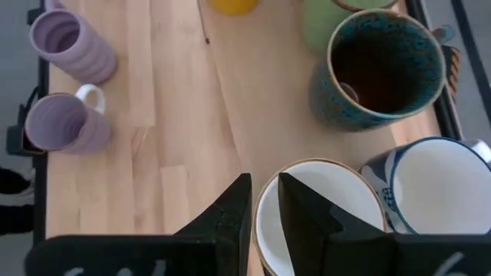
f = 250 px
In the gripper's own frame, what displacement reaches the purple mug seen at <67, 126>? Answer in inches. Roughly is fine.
left by 12; down by 3; forward by 12
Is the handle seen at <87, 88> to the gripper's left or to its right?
left
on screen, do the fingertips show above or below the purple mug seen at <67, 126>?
below
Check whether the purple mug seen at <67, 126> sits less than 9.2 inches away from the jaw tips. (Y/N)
N
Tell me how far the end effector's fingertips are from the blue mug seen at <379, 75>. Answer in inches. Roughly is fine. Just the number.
9
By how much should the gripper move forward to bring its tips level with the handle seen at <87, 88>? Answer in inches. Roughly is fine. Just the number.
11
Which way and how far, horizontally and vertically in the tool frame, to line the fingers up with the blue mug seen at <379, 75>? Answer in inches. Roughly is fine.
right by 5; up by 1
